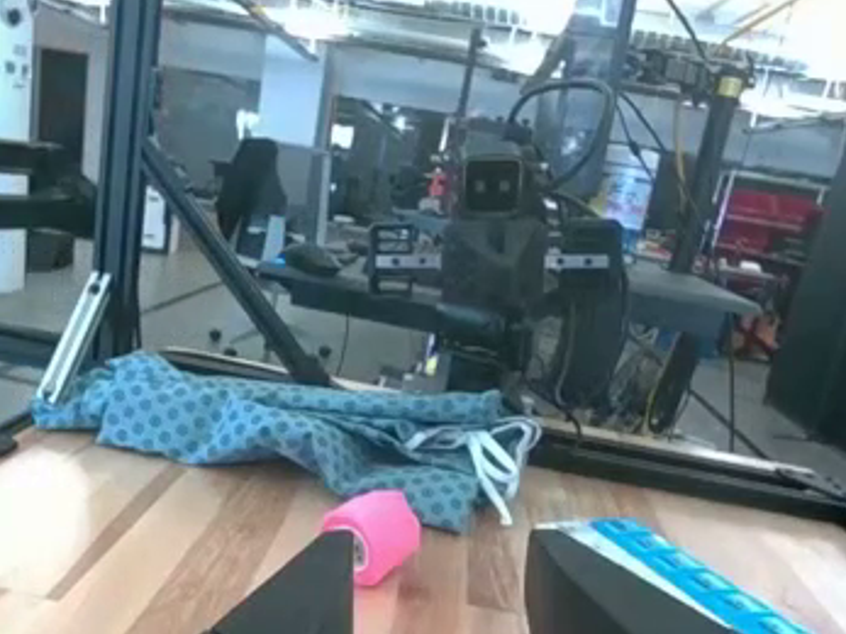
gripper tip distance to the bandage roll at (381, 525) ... 39.3 centimeters
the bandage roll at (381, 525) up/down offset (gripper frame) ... 17.9 centimeters down
